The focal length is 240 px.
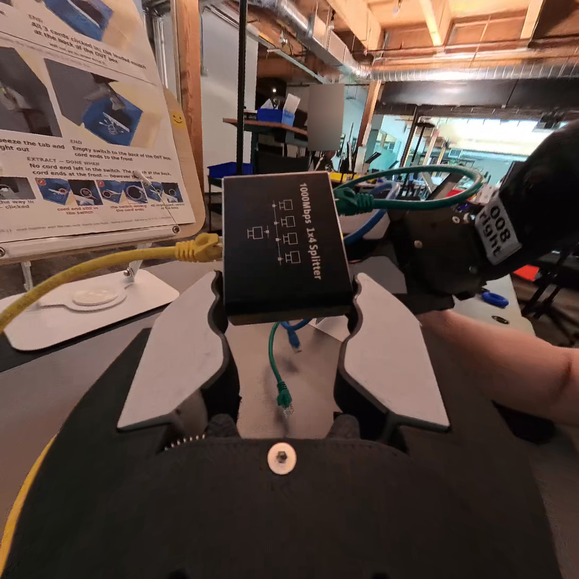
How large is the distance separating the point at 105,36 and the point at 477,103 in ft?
22.322

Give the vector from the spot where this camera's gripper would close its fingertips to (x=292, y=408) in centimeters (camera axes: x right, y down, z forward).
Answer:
(0.4, 15.2, 14.8)

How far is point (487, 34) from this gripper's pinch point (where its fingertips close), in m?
6.966

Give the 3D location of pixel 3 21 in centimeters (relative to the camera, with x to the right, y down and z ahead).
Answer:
(-29.1, -27.3, 24.7)

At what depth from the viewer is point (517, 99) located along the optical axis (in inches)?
175.99

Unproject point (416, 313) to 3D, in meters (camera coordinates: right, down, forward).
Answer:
(0.082, 0.016, 0.157)

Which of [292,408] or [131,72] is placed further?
[131,72]

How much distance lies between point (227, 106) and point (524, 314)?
572.9cm

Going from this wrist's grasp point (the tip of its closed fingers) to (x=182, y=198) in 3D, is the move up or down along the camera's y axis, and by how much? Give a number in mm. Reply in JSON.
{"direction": "up", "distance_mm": 142}

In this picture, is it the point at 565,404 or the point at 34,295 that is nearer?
the point at 34,295

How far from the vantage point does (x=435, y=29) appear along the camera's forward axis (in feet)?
12.924

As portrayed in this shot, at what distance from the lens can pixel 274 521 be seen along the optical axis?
0.042 meters

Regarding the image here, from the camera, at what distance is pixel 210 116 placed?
15.260ft

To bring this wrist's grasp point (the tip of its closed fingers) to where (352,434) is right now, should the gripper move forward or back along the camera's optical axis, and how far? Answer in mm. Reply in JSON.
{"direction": "back", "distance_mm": 87}

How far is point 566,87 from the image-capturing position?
4.118 meters

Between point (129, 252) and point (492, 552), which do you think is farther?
point (129, 252)

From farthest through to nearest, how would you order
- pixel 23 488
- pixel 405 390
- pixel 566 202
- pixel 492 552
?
pixel 23 488
pixel 566 202
pixel 405 390
pixel 492 552

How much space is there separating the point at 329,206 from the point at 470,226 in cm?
12.2

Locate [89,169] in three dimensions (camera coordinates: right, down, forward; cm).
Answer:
(-25.4, -15.2, 30.8)

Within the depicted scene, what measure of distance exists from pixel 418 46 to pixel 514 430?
23.347ft

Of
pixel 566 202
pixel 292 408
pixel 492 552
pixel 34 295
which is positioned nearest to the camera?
pixel 492 552

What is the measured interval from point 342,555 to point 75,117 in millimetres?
447

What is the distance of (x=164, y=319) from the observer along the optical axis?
9.2 cm

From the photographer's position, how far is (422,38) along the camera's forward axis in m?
4.736

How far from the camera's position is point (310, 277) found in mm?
117

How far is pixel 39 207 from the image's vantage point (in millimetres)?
272

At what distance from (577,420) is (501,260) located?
31.3cm
